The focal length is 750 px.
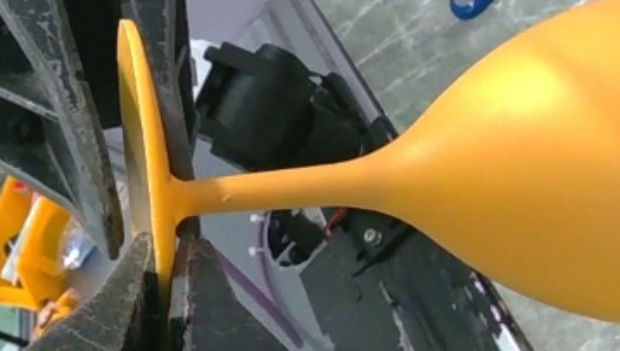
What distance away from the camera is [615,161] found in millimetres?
147

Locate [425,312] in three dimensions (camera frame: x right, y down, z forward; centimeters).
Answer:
(7.2, 8.8, 50.0)

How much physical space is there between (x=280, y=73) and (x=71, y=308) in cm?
49.8

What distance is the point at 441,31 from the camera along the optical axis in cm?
60.2

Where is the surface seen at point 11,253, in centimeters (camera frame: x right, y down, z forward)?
(-38.7, 10.1, 93.0)

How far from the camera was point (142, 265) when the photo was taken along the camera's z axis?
0.384 ft

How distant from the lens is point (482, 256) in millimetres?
164

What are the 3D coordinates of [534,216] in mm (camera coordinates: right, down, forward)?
(43, 8, 154)

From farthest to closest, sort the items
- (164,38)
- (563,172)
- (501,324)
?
(501,324)
(164,38)
(563,172)

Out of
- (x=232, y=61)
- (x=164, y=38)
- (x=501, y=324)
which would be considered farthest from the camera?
(x=232, y=61)

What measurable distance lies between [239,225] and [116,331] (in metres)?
0.604

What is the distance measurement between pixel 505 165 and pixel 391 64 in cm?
48.8

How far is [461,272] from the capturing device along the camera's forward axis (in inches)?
19.45

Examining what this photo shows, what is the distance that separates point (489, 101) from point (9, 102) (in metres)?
0.128

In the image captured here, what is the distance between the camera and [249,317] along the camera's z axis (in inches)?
3.80

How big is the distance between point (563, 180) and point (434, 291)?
0.361 m

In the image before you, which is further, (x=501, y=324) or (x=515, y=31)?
(x=515, y=31)

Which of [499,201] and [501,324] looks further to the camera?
[501,324]

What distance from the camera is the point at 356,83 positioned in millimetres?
654

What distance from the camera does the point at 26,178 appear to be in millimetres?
199

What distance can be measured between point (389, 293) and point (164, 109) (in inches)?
15.07

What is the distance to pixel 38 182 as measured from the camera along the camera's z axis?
19.6 centimetres
